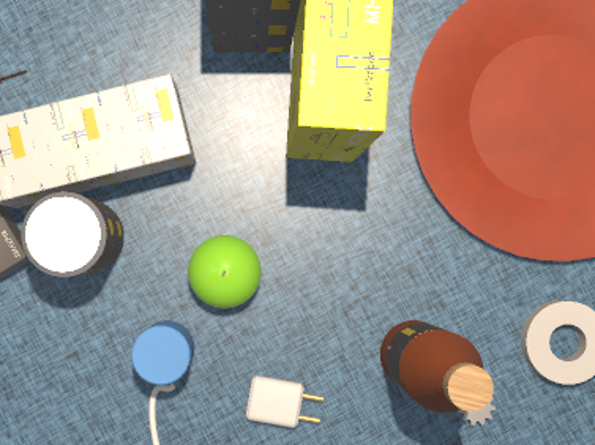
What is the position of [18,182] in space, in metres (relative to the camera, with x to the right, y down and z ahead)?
(-0.224, -0.032, 0.814)

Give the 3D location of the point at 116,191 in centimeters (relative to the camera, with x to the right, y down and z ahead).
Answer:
(-16.1, -2.7, 90.6)

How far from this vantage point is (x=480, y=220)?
907mm

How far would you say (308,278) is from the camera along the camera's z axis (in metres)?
0.91

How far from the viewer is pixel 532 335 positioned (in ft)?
2.95

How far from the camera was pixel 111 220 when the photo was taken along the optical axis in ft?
2.74

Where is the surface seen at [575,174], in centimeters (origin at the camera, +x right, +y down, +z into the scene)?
(24.5, -4.3, 92.2)

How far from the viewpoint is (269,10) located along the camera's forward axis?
760 mm

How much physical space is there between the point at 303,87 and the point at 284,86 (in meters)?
0.23

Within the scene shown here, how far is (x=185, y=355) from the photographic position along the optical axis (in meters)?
0.84

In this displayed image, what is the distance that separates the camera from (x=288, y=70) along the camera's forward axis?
91.7 cm

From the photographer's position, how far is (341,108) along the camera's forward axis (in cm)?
69.1

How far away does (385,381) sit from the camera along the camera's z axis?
912mm
